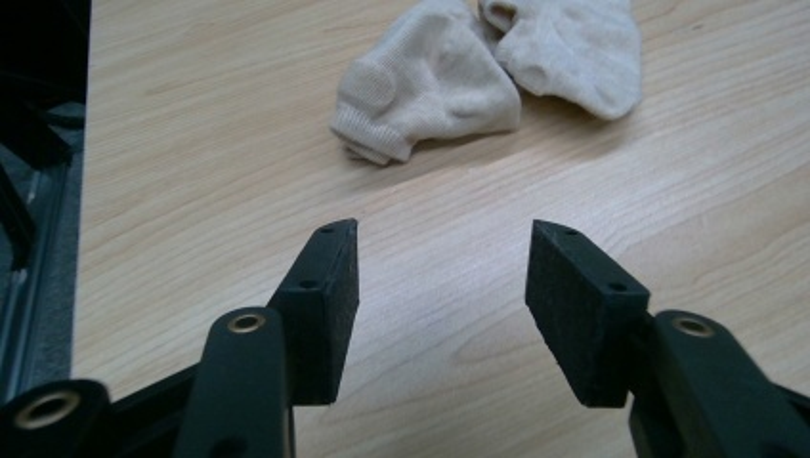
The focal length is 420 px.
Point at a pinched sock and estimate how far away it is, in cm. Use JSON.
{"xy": [426, 88], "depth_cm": 18.6}
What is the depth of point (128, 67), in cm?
27.2
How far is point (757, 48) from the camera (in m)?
0.21
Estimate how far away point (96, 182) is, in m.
0.22
